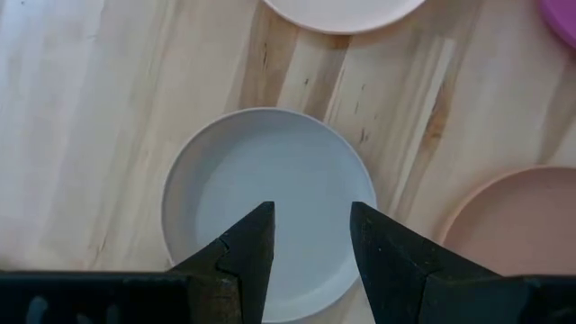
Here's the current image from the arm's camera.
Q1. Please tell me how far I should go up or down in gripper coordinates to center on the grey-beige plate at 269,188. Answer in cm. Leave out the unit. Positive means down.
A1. 5.6

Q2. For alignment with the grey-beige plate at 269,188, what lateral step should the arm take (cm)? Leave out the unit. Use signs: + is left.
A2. 2.9

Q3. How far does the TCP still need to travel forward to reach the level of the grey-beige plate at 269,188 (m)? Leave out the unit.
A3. 0.146

